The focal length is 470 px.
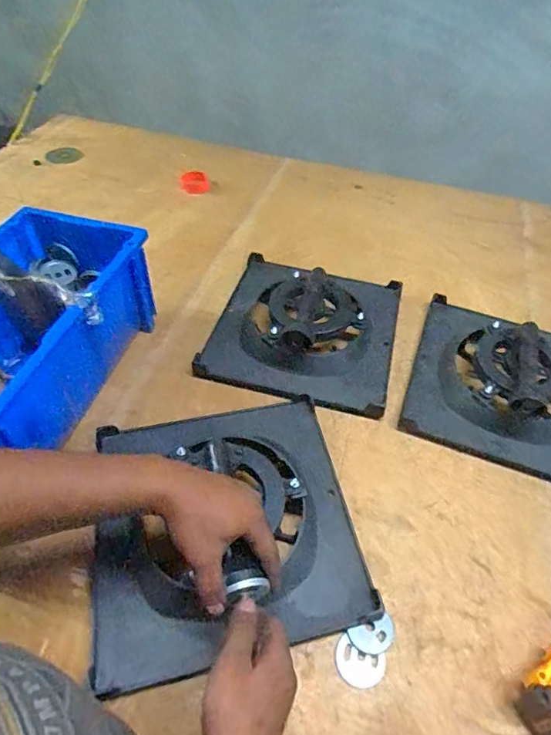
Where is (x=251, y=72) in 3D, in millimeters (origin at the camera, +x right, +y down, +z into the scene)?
(-52, -677, 1044)

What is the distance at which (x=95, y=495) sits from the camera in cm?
39.8

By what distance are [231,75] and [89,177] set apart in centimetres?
41.0

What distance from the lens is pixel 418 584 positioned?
553 millimetres

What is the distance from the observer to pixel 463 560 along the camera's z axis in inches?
22.54

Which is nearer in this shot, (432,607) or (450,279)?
(432,607)

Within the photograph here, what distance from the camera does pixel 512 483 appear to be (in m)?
0.631

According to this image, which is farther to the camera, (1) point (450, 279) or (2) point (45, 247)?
(1) point (450, 279)

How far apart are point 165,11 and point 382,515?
1011 mm

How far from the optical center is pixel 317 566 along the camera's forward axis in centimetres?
53.6

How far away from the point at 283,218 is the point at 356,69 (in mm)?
391

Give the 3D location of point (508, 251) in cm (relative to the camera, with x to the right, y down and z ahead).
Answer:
(47.9, -24.1, 93.3)

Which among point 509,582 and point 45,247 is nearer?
point 509,582

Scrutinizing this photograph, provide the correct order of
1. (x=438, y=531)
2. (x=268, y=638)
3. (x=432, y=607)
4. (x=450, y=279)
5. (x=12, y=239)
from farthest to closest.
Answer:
1. (x=450, y=279)
2. (x=12, y=239)
3. (x=438, y=531)
4. (x=432, y=607)
5. (x=268, y=638)

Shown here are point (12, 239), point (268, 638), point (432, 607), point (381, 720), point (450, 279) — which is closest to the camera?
point (268, 638)

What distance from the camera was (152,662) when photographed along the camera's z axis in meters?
0.493

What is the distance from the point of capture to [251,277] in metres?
0.834

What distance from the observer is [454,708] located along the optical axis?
1.569 feet

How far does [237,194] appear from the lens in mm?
1017

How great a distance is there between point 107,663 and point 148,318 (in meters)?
0.443

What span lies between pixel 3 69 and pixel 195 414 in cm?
100.3

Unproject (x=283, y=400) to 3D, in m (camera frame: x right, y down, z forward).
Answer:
(0.014, 0.045, 0.690)

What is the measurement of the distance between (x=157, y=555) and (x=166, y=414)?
201mm
